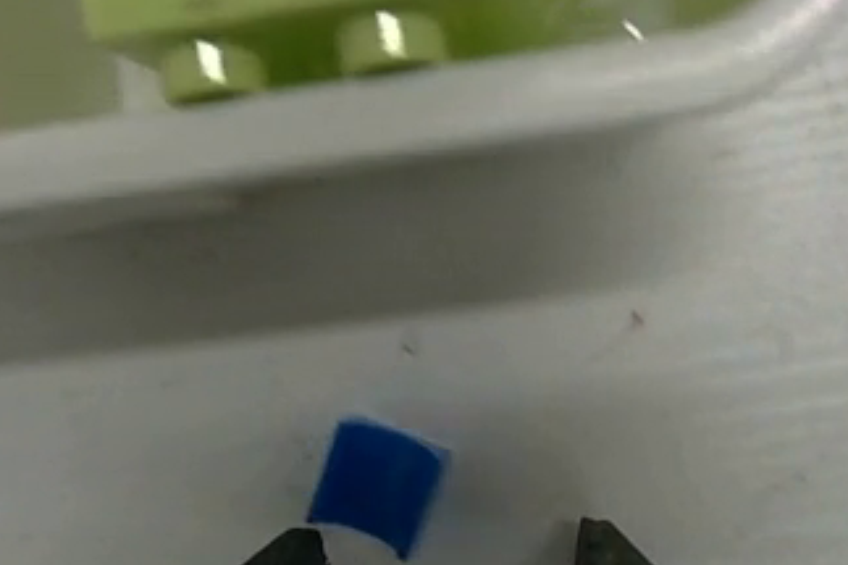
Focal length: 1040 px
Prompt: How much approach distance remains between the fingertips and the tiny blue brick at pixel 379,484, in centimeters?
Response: 1.0 centimeters.

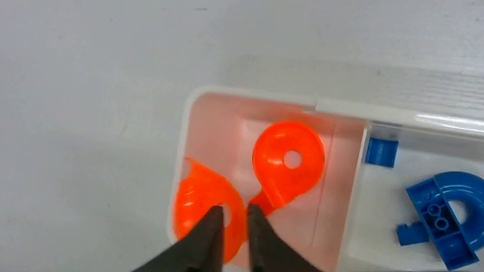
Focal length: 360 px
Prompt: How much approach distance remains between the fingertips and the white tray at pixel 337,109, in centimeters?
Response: 4.9 centimeters.

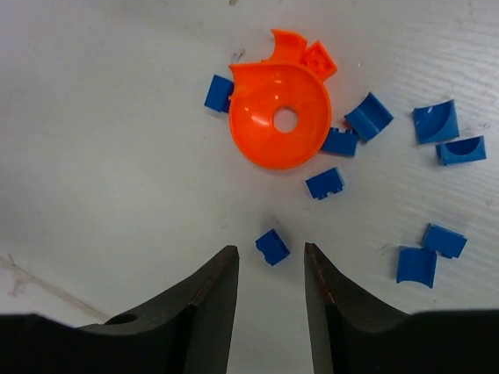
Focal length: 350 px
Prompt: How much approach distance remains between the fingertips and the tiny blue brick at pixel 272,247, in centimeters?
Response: 1.7 centimeters.

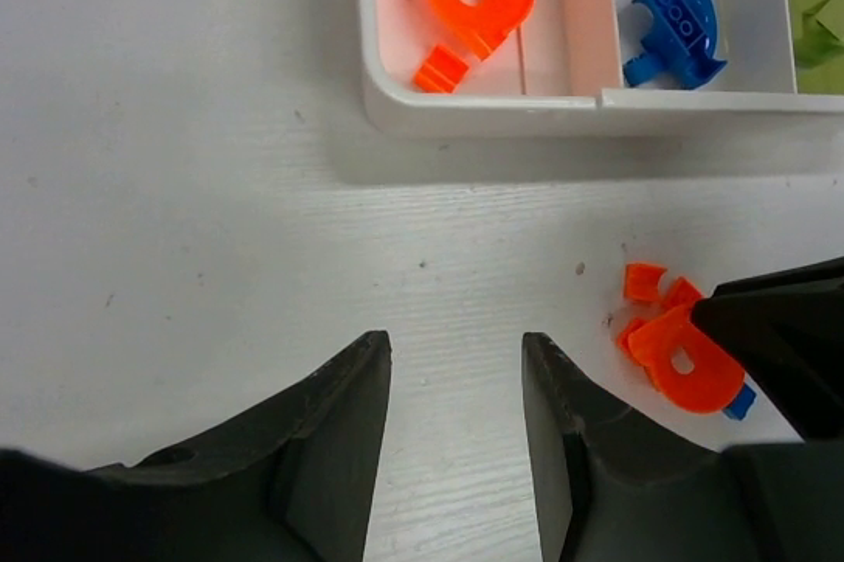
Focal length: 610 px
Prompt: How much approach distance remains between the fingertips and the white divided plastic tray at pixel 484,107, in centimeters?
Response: 7.9 centimeters.

